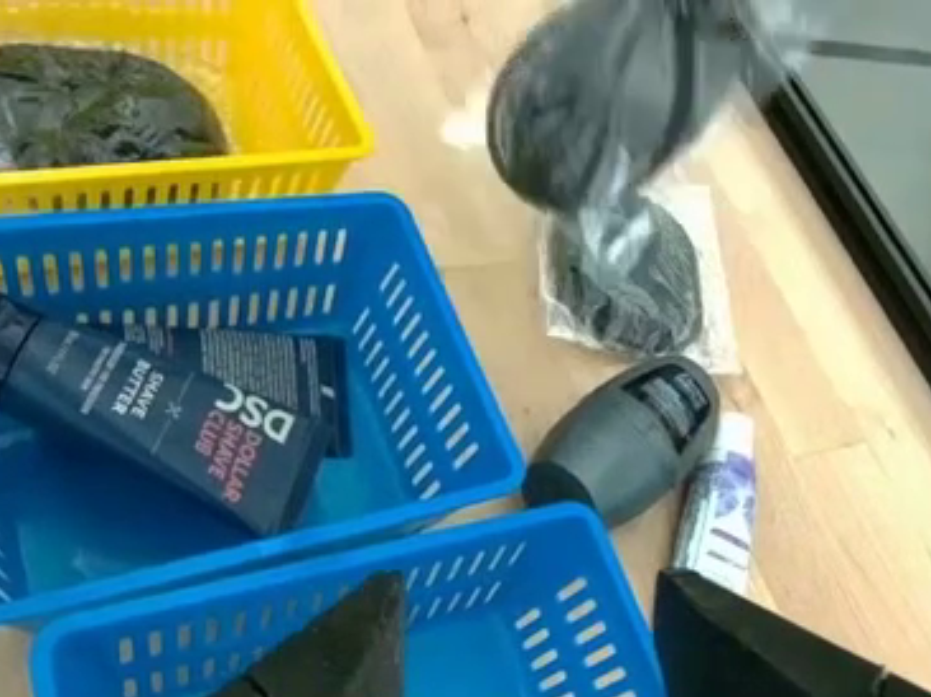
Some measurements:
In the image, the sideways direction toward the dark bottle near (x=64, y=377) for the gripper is left.
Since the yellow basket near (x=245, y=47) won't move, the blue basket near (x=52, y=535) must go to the right in the image to meet it.
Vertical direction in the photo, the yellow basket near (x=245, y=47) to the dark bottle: down.
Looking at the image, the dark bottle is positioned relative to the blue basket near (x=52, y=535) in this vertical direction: up.
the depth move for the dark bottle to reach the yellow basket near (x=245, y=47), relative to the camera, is farther
